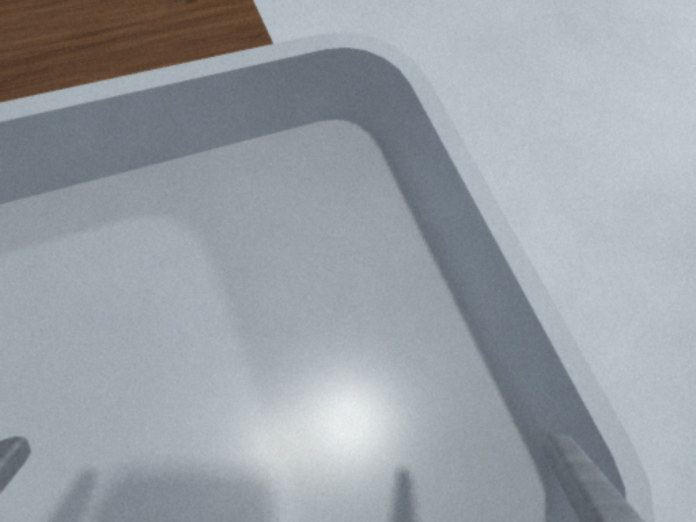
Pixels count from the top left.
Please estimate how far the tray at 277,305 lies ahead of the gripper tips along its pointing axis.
Looks like 9.7cm.
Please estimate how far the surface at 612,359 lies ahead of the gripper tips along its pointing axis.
Looks like 9.6cm.
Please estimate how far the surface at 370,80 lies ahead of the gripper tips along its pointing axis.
Looks like 13.9cm.
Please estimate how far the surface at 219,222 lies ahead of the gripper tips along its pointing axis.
Looks like 11.9cm.
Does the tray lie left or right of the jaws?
Left, as far as I can tell.
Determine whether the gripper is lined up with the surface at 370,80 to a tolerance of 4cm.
Nope.
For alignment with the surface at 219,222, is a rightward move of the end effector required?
Nope.
